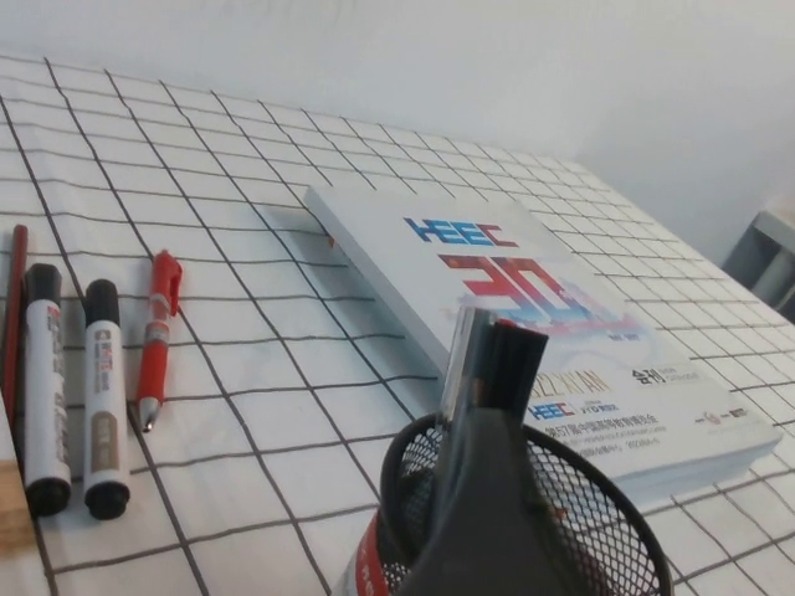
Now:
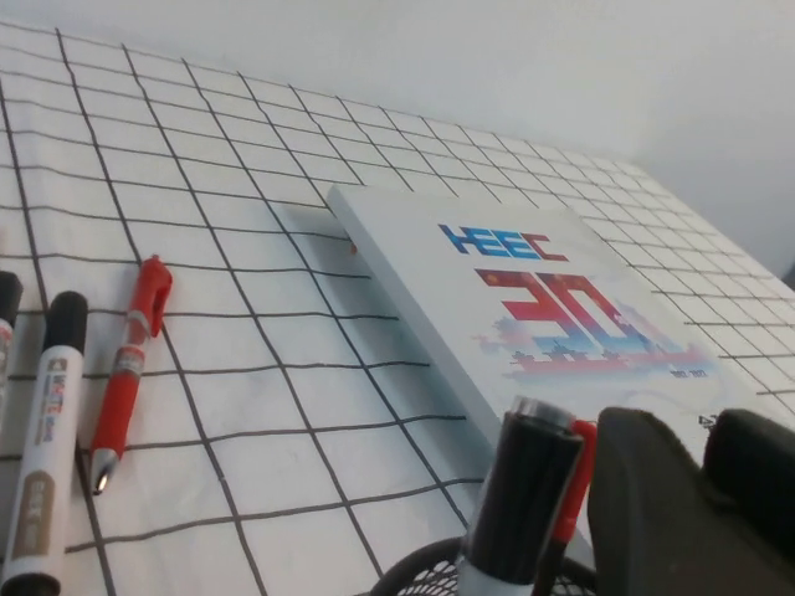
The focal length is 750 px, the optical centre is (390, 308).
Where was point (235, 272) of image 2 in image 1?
[232, 264]
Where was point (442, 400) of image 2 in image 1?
[417, 364]
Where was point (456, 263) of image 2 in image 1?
[421, 250]
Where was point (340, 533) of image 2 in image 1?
[341, 463]
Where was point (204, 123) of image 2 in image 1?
[187, 138]
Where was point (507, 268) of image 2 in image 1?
[465, 254]
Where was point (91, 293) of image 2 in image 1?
[116, 282]
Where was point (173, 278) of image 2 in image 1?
[182, 269]
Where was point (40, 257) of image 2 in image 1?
[68, 254]
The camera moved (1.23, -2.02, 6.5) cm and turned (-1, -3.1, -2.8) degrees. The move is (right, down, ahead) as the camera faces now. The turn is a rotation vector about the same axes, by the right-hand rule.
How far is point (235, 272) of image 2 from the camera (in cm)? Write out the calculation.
In image 1: (232, 264)
Lens distortion: small
Without the rotation = (232, 264) rotated by (1, 3.1, 2.8) degrees = (276, 245)
Parallax in x = 276 − 235 = 41 px
Pixels from centre = 276 − 390 = -114 px
Depth = (focal length × move right − pixels from centre × move ahead) ÷ parallax = (750 × 1.23 − (-114) × 6.5) ÷ 41 = (922.5 − (-741)) ÷ 41 = 1663.5 ÷ 41 = 40.6 cm
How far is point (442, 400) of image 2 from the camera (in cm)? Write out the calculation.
In image 1: (417, 364)
Lens distortion: small
Without the rotation = (417, 364) rotated by (1, 3.1, 2.8) degrees = (455, 353)
Parallax in y = 353 − 400 = -47 px
Pixels from centre = 353 − 308 = 45 px
Depth = (focal length × move down − pixels from centre × move ahead) ÷ parallax = (750 × (-2.02) − 45 × 6.5) ÷ (-47) = (-1515 − 292.5) ÷ (-47) = -1807.5 ÷ (-47) = 38.5 cm
